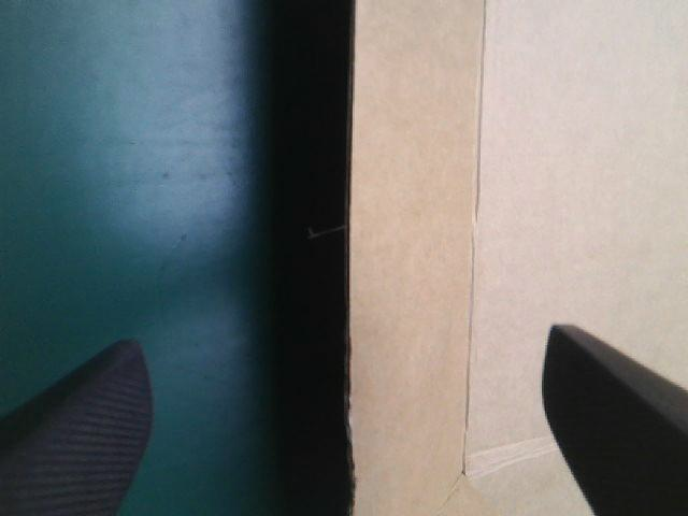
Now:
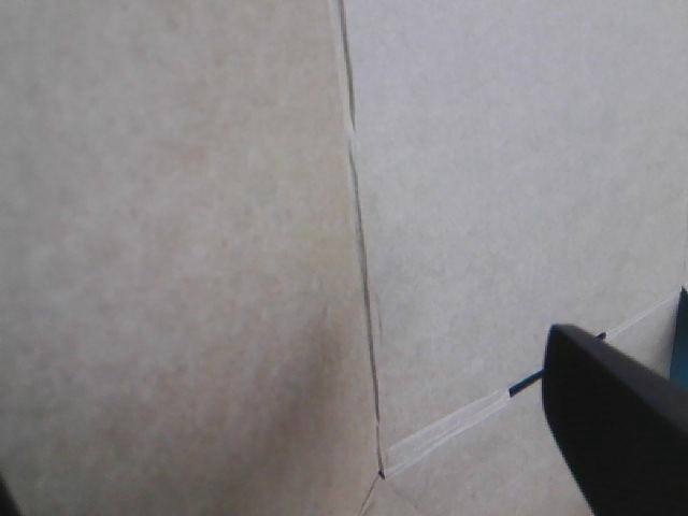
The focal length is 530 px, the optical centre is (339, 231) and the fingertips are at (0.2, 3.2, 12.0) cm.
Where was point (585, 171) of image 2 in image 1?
[628, 279]
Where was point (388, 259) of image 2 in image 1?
[486, 309]
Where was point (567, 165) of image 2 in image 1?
[613, 272]
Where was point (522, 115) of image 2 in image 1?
[583, 231]
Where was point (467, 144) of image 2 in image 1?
[544, 244]
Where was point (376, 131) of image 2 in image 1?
[489, 225]
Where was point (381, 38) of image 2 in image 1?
[498, 172]
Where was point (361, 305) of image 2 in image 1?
[467, 336]
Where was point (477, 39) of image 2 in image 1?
[556, 179]
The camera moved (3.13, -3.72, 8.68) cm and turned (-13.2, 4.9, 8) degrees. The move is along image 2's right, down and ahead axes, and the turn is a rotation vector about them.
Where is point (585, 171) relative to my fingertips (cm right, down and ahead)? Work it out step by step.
Same point in image 1: (628, 279)
Lens distortion: small
Without the rotation = (628, 279) rotated by (13.2, -4.9, -8) degrees = (571, 120)
Shift in y = 120 - 171 = -51 px
Pixels from centre = 120 - 231 = -111 px
Depth = (focal length * move down - pixels from centre * move ahead) / shift = (530 * (-3.72) - (-111) * 8.68) / (-51) = (-1971.6 - (-963.48)) / (-51) = -1008.12 / (-51) = 19.8 cm
Right of the camera = (x - centre x) * depth / focal length = (585 - 339) * 19.8 / 530 = 9.2 cm
Down from the camera = (y - centre y) * depth / focal length = (171 - 231) * 19.8 / 530 = -2.2 cm
Offset = (right, down, depth) - fingertips = (9.2, -2.2, 19.8) - (0.2, 3.2, 12.0) = (9.0, -5.4, 7.8) cm
Between the fingers? no
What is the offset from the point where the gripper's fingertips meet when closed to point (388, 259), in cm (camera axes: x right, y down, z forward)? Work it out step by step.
Same point in image 1: (486, 309)
Lens distortion: small
Without the rotation = (486, 309) rotated by (13.2, -4.9, -8) degrees = (439, 169)
Shift in y = 169 - 259 = -90 px
Pixels from centre = 169 - 231 = -62 px
Depth = (focal length * move down - pixels from centre * move ahead) / shift = (530 * (-3.72) - (-62) * 8.68) / (-90) = (-1971.6 - (-538.16)) / (-90) = -1433.44 / (-90) = 15.9 cm
Right of the camera = (x - centre x) * depth / focal length = (388 - 339) * 15.9 / 530 = 1.5 cm
Down from the camera = (y - centre y) * depth / focal length = (259 - 231) * 15.9 / 530 = 0.8 cm
Offset = (right, down, depth) - fingertips = (1.5, 0.8, 15.9) - (0.2, 3.2, 12.0) = (1.3, -2.4, 3.9) cm
Between the fingers? no
